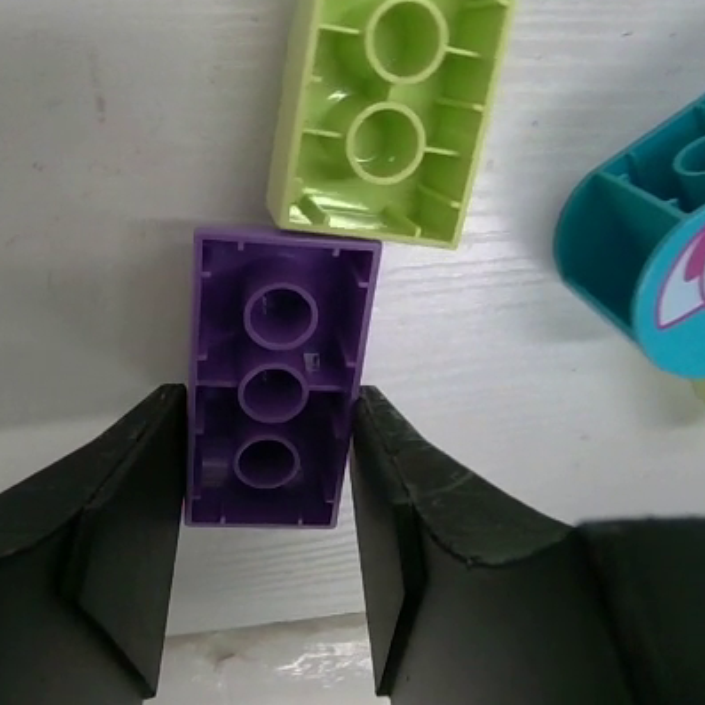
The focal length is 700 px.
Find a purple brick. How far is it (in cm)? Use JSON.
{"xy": [281, 297], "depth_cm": 13.4}
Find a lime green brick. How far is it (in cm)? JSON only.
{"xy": [403, 13], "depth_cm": 10.7}
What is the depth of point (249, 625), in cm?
19.4
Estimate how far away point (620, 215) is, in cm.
13.5
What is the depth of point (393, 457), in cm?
10.0
